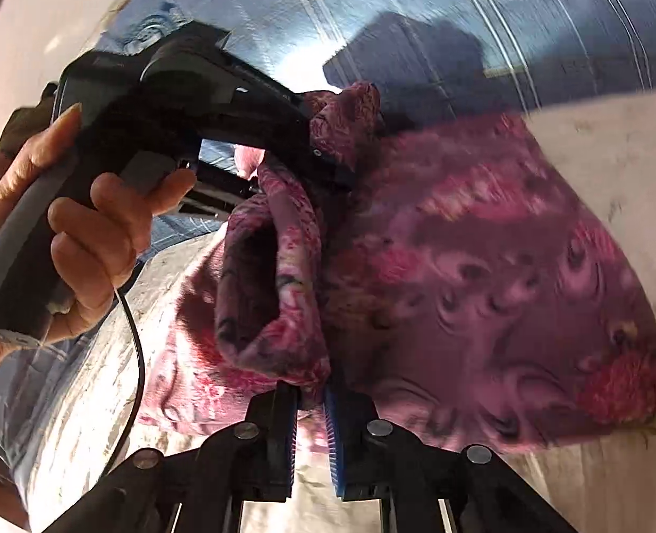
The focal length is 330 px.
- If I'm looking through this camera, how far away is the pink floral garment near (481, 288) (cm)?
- 13.4 cm
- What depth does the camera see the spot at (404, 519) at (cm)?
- 4.8 cm
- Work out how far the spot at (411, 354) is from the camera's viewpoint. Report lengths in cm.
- 13.0 cm
